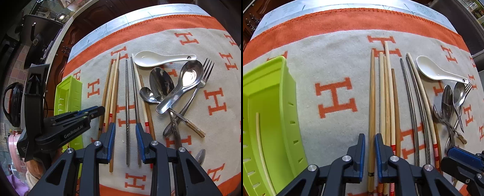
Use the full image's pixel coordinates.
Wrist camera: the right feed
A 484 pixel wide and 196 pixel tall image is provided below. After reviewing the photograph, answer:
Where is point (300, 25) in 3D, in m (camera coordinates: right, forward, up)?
(-0.116, 0.148, 0.136)

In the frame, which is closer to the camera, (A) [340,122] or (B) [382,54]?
(A) [340,122]

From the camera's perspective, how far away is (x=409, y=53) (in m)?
0.164

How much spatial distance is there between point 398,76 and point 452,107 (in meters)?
0.118

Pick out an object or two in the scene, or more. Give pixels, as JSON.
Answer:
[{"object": "green slotted tray", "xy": [267, 117]}]

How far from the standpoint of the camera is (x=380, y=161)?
0.241 feet

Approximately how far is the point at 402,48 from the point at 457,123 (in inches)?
6.65

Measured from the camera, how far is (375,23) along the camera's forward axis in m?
0.170

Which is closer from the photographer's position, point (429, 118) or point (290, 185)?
point (290, 185)

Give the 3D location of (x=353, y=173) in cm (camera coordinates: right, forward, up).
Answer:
(-0.7, 6.5, -5.3)

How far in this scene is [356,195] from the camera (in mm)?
105

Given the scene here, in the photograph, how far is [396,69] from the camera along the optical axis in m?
0.153

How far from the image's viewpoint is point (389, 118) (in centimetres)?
13.4

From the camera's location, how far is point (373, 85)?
141 mm

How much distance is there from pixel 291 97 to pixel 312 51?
7.4cm

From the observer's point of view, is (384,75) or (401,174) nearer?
(401,174)

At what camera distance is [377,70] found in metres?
0.147

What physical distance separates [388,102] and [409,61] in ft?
0.257
